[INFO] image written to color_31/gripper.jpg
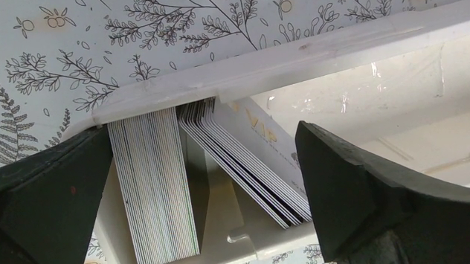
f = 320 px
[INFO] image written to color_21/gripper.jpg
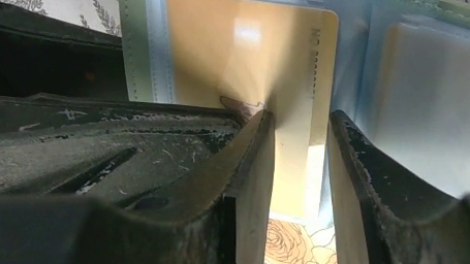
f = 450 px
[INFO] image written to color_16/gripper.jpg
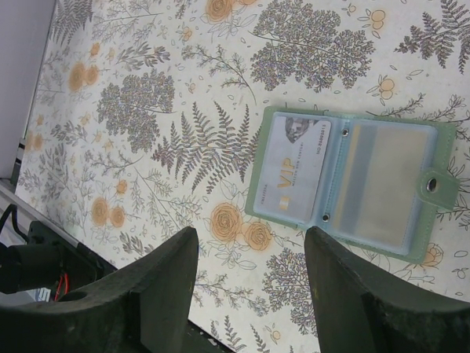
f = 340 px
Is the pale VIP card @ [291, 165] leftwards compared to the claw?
no

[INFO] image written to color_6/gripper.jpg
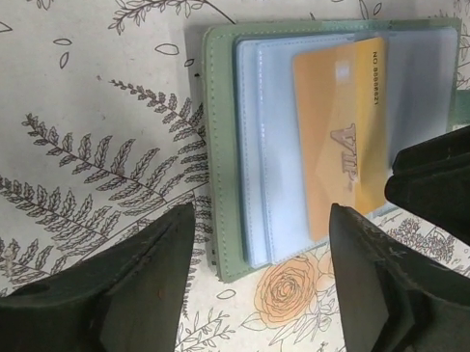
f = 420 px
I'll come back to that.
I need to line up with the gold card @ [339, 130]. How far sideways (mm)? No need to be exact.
right 33

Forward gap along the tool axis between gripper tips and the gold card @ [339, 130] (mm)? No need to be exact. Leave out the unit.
49

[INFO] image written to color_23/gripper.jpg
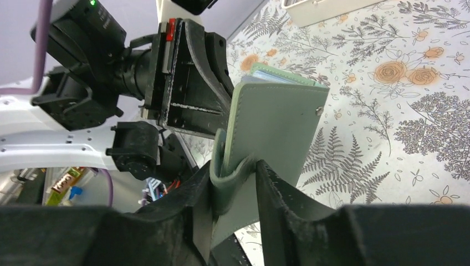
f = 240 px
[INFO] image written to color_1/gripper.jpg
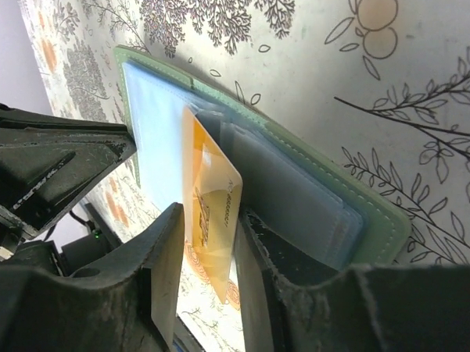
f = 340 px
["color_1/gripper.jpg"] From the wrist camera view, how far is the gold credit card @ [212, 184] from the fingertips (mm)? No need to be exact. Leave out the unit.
12

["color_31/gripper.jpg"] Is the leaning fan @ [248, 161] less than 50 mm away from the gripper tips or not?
yes

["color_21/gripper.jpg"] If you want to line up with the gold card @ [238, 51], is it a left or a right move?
left

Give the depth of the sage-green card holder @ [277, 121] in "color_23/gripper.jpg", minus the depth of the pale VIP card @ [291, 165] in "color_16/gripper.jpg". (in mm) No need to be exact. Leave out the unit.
-155

